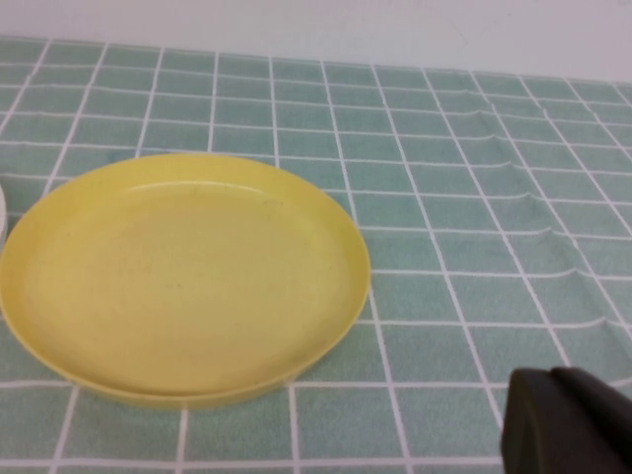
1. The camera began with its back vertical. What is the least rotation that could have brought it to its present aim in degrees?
40
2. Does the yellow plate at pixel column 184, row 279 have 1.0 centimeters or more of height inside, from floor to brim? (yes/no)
yes
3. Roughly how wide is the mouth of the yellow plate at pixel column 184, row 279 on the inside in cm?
18.2
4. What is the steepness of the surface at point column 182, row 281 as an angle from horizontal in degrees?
0
